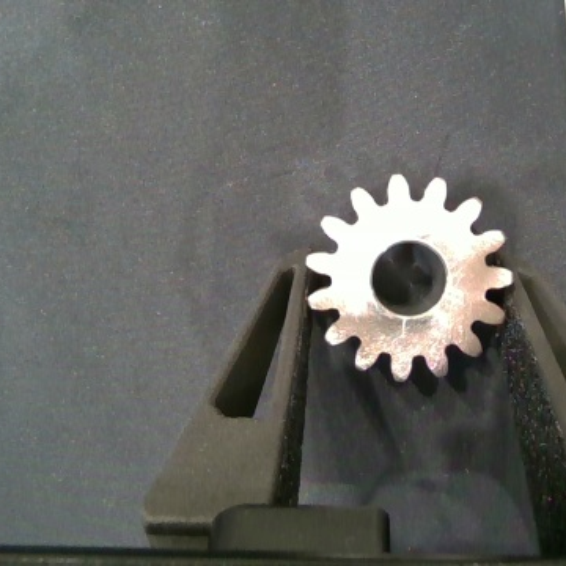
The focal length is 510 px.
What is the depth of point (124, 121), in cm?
12.6
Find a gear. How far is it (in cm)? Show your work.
Position in the image: (401, 329)
Opposite edges: (333, 280), (510, 272)
Apparent size = sqrt((510 - 333)^2 + (280 - 272)^2) = 177 px
True size ≈ 3.8 cm
Depth = focal length * true size / apparent size = 510 * 3.8 / 177 = 10.9 cm
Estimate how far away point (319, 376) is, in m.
0.132
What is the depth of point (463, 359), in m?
0.131
